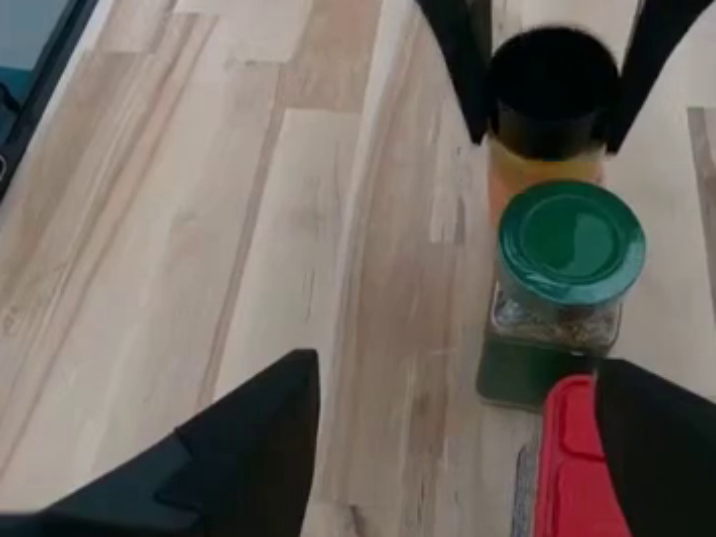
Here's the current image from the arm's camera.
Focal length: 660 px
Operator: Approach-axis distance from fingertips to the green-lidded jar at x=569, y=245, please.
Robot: 3.6 in
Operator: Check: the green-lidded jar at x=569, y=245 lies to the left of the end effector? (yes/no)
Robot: no
